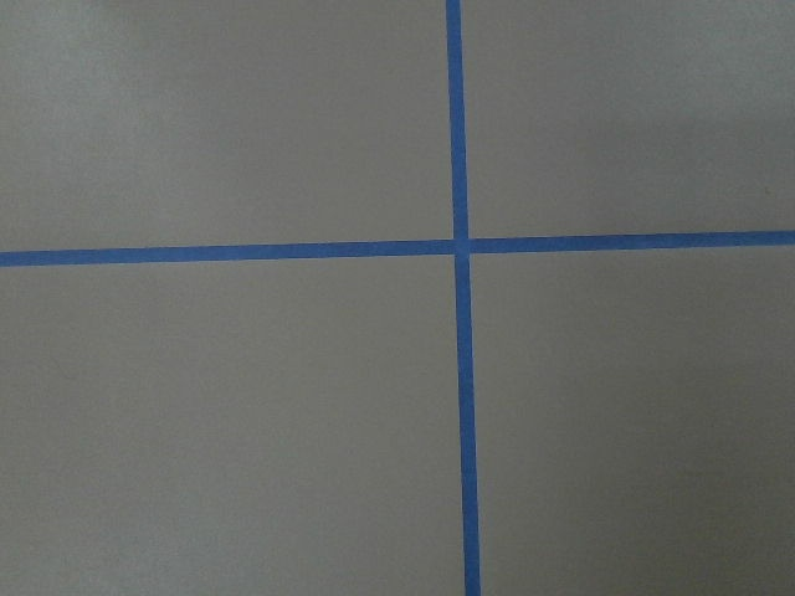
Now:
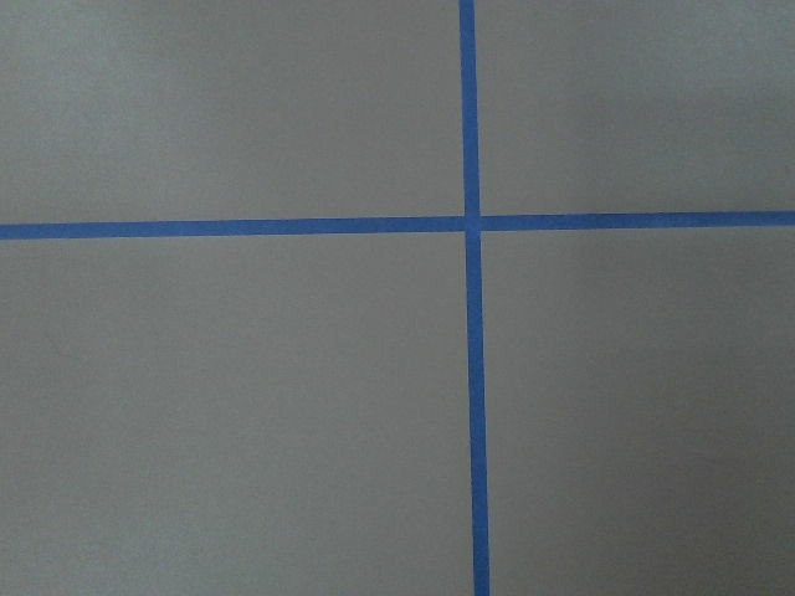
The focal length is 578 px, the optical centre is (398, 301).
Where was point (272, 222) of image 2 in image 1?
[268, 247]
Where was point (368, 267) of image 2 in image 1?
[361, 289]
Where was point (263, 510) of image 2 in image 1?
[261, 527]
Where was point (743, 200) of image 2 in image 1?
[723, 221]
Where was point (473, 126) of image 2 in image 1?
[461, 152]
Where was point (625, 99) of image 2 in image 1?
[608, 125]
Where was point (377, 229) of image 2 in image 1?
[369, 252]
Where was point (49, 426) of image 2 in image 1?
[53, 446]
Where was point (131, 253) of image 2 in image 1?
[132, 278]
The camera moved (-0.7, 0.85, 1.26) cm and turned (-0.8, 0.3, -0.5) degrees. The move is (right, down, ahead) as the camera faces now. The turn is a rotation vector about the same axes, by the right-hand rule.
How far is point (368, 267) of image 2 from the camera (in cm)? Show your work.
Match in image 1: (361, 289)
Lens distortion: small
With the camera's turn undone = (361, 289) rotated by (0.8, -0.3, 0.5) degrees = (358, 281)
Shift in y = 281 - 267 = 14 px
Pixels from centre = 281 - 301 = -20 px
Depth = (focal length · move down - pixels from centre · move ahead) / shift = (578 · 0.85 - (-20) · 1.26) / 14 = (491.3 - (-25.2)) / 14 = 516.5 / 14 = 36.9 cm
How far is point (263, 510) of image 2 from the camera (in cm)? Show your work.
Match in image 1: (261, 527)
Lens distortion: small
With the camera's turn undone = (261, 527) rotated by (0.8, -0.3, 0.5) degrees = (257, 517)
Shift in y = 517 - 510 = 7 px, too small to triangulate
Estimated depth ≈ 36.0 cm
